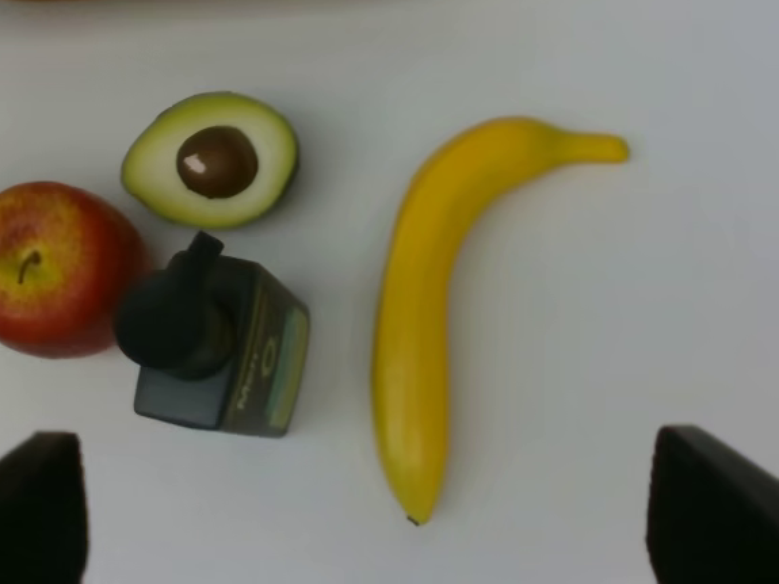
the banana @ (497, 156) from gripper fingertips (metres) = 0.272
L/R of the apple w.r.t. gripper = left
